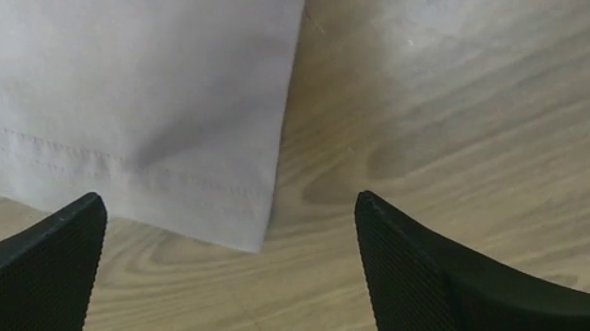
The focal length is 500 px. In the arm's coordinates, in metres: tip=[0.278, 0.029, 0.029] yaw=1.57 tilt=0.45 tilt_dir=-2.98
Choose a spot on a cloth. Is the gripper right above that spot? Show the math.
Cloth: pixel (71, 9)
Going straight down, the gripper lands at: (233, 174)
Gap right in the picture ≈ -0.046 m
Gap up in the picture ≈ 0.055 m
Picture right, in the arm's axes = (cos(yaw), sin(yaw)) = (cos(1.57), sin(1.57)) = (0.001, 1.000)
Picture up, in the arm's axes = (-sin(yaw), cos(yaw)) = (-1.000, 0.001)
Move = gap right * picture right + gap up * picture up = -0.046 * (0.001, 1.000) + 0.055 * (-1.000, 0.001) = (-0.055, -0.046) m
Target = tip + move = (0.278, 0.029) + (-0.055, -0.046) = (0.223, -0.017) m
Distance to move = sqrt((-0.055)^2 + (-0.046)^2) = 0.072 m
Lined up (within 0.02 m)? 0.072 >= 0.02, so no
